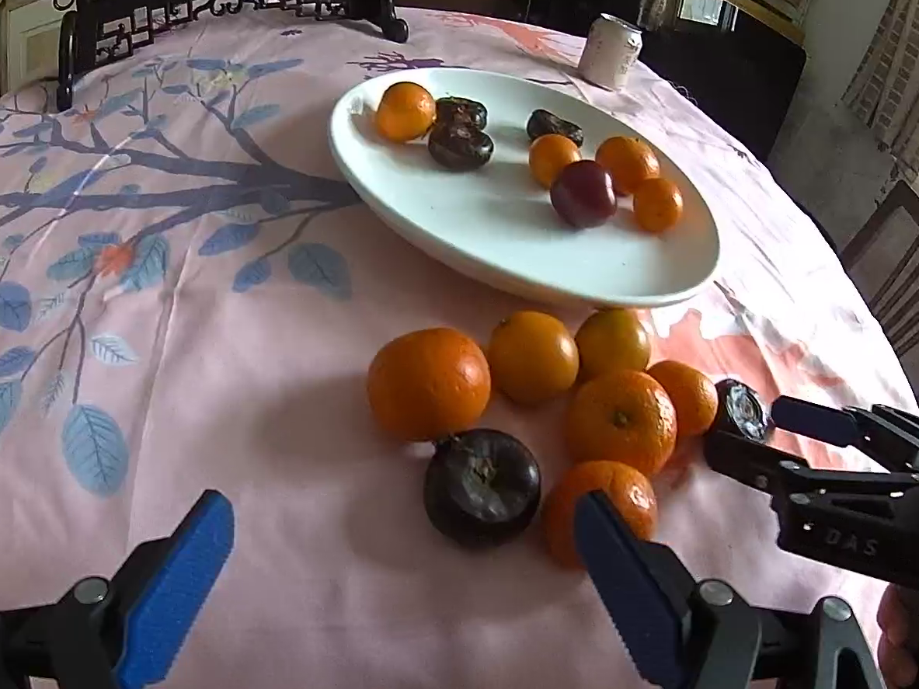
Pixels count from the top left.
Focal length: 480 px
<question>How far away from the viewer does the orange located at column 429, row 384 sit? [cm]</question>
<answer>roughly 15.4 cm</answer>
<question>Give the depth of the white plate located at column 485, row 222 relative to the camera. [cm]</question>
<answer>roughly 25.2 cm</answer>
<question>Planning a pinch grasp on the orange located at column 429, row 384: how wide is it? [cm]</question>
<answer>roughly 4.3 cm</answer>
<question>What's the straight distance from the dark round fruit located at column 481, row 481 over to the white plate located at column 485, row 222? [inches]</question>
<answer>roughly 6.1 in</answer>
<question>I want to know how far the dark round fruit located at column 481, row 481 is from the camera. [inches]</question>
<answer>roughly 6.0 in</answer>
